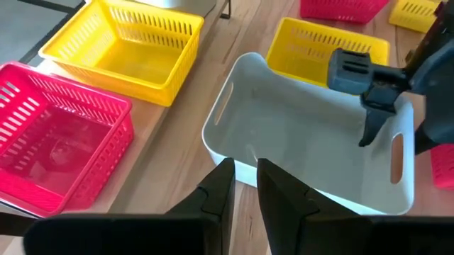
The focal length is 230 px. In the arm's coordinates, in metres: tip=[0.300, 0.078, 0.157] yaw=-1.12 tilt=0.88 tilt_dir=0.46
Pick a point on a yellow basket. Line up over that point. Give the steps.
Yellow basket: at (125, 45)
Going straight down, the gripper lands at: (239, 223)
Error right in the image ≈ -0.182 m
Error up in the image ≈ 0.269 m
Image right, in the arm's axes = (cos(yaw), sin(yaw)) = (cos(-1.12), sin(-1.12)) = (0.436, -0.900)
Image up, in the arm's axes = (-sin(yaw), cos(yaw)) = (0.900, 0.436)
Move = error right * image right + error up * image up = -0.182 * (0.436, -0.900) + 0.269 * (0.900, 0.436) = (0.163, 0.281) m
New position = tip + move = (0.300, 0.078) + (0.163, 0.281) = (0.463, 0.359) m
Length of the move = sqrt(0.163^2 + 0.281^2) = 0.325 m
Lined up to begin with (within 0.02 m)? 0.325 >= 0.02, so no
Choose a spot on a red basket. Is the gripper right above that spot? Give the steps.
Red basket: at (355, 10)
Going straight down, the gripper lands at: (239, 223)
Error right in the image ≈ 0.208 m
Error up in the image ≈ 0.338 m
Image right, in the arm's axes = (cos(yaw), sin(yaw)) = (cos(-1.12), sin(-1.12)) = (0.436, -0.900)
Image up, in the arm's axes = (-sin(yaw), cos(yaw)) = (0.900, 0.436)
Move = error right * image right + error up * image up = 0.208 * (0.436, -0.900) + 0.338 * (0.900, 0.436) = (0.395, -0.040) m
New position = tip + move = (0.300, 0.078) + (0.395, -0.040) = (0.695, 0.038) m
Length of the move = sqrt(0.395^2 + (-0.040)^2) = 0.397 m
Lined up (within 0.02 m)? 0.397 >= 0.02, so no
